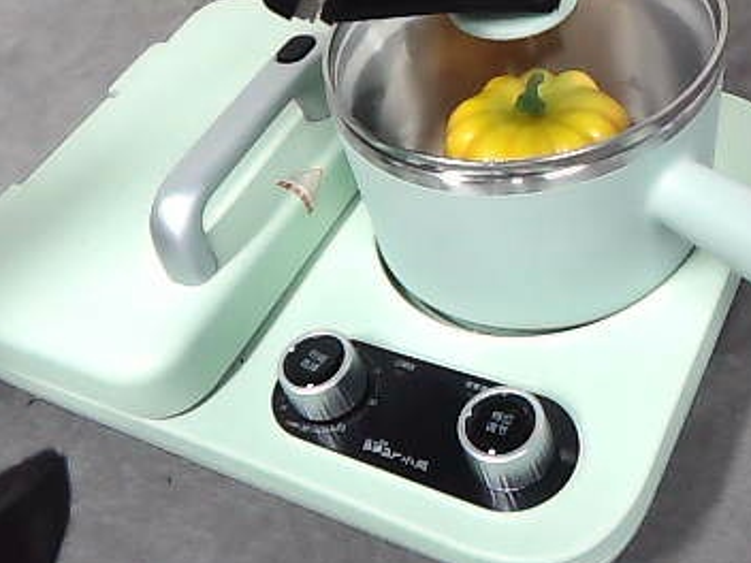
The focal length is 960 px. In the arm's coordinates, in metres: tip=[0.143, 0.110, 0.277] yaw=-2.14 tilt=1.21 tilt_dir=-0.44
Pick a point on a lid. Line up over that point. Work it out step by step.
Lid: pixel (632, 7)
Where the gripper would land: below the picture
Offset right in the picture ≈ 0.051 m
Offset up in the picture ≈ 0.278 m
Picture right, in the arm's axes = (cos(yaw), sin(yaw)) = (cos(-2.14), sin(-2.14)) = (-0.539, -0.842)
Picture up, in the arm's axes = (-sin(yaw), cos(yaw)) = (0.842, -0.539)
Move = offset right · picture right + offset up · picture up = 0.051 · (-0.539, -0.842) + 0.278 · (0.842, -0.539) = (0.207, -0.193) m
Goal = tip + move = (0.143, 0.110) + (0.207, -0.193) = (0.350, -0.083) m
Length of the move = √(0.207² + (-0.193)²) = 0.283 m
Lined up to begin with (within 0.02 m)? 0.283 ≥ 0.02, so no
